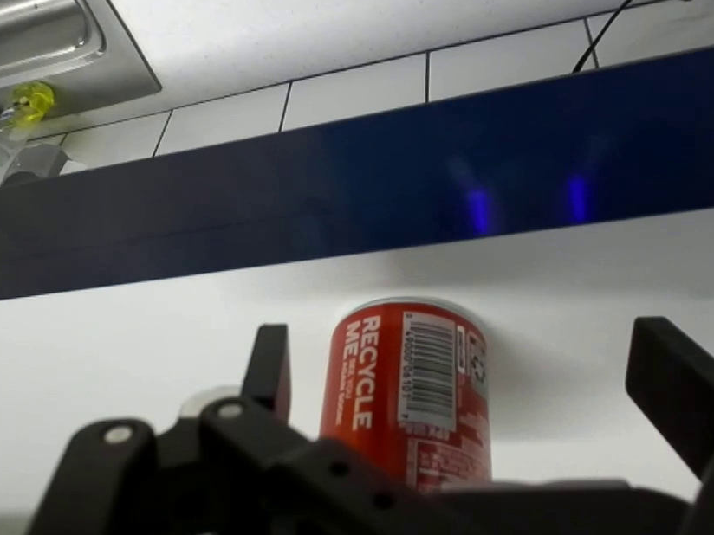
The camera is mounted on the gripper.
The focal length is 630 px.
The z-distance from the camera to the point at (x=48, y=131) is 104.2 centimeters.
The distance between the camera and the can at (x=399, y=383) comes out to 19.9 centimeters.
For the point at (x=593, y=220) versus the point at (x=632, y=10), the deeper object is the point at (x=632, y=10).
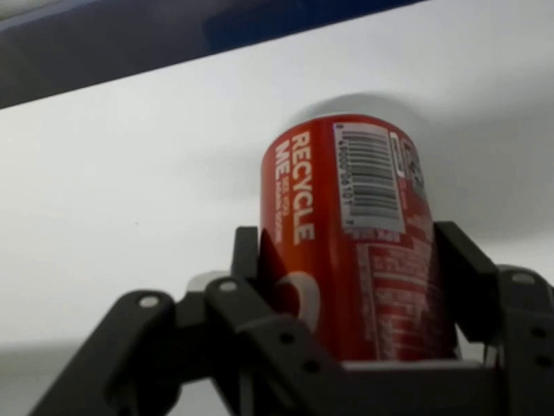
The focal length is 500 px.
The z-distance from the camera to the can at (x=351, y=182) is 15.0 centimeters.
The distance between the camera and the point at (x=199, y=184) comes out to 22.2 centimeters.
For the point at (x=251, y=123) versus the point at (x=319, y=196), the deeper object is the point at (x=251, y=123).
